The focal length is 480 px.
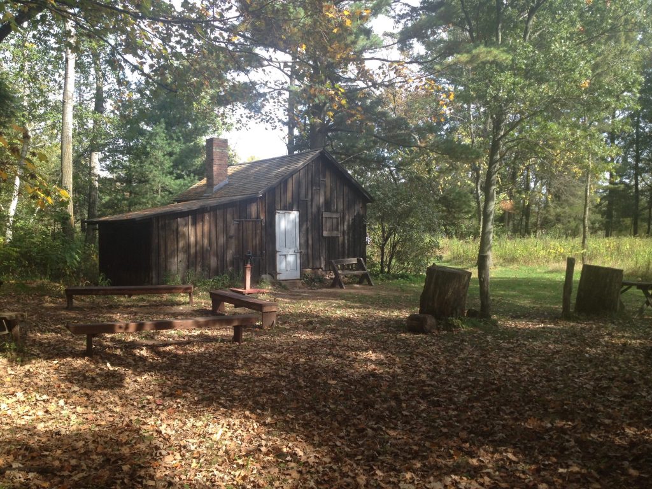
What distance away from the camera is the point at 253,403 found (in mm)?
5316

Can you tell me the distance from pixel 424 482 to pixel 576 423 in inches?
73.2

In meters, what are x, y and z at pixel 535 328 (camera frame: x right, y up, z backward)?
(3.98, -1.60, -9.16)

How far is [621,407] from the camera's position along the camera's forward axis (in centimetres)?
490

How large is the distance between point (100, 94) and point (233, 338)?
71.6 feet

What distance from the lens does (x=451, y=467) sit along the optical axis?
13.0ft

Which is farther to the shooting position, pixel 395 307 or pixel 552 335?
pixel 395 307

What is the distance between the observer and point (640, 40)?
23.4 metres

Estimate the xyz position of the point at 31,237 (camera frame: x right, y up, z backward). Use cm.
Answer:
(-864, 20, -1412)

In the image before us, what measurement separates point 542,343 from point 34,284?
1236cm

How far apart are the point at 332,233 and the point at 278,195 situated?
2.78m

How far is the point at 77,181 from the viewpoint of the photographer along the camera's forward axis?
25.4 metres

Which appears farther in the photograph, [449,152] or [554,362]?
[449,152]

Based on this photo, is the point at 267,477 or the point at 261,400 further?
the point at 261,400

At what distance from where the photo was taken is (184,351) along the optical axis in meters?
7.24

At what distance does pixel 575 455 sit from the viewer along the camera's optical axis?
398 cm

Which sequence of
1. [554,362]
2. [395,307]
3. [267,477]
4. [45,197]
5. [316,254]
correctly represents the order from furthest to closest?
1. [316,254]
2. [395,307]
3. [554,362]
4. [45,197]
5. [267,477]

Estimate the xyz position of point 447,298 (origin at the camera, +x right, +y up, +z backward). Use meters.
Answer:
(2.24, -1.01, -8.90)

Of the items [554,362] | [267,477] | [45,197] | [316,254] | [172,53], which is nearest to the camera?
[267,477]

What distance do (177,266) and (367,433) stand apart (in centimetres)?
1149

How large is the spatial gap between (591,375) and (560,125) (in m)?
10.6

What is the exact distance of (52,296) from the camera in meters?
12.0

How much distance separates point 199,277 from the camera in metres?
15.3
